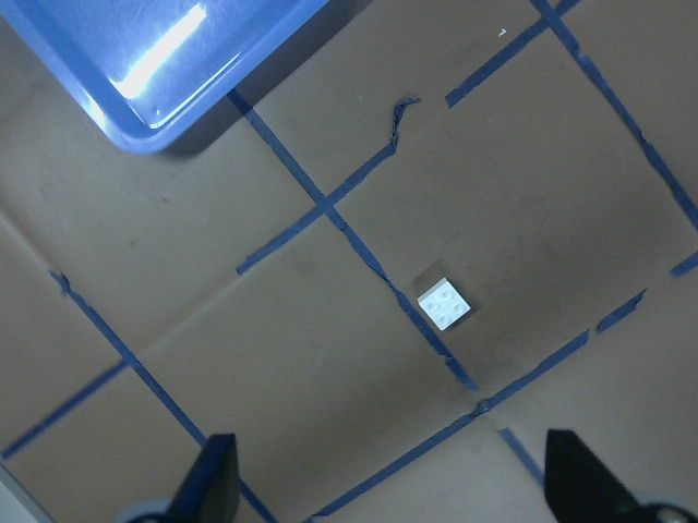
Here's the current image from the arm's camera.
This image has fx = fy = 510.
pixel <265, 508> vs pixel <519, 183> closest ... Pixel <519, 183>
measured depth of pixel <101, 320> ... 0.48m
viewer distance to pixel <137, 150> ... 0.42m
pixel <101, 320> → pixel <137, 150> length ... 0.17m
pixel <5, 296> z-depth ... 0.49m
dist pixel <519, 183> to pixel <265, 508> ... 0.40m
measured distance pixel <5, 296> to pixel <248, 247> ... 0.25m
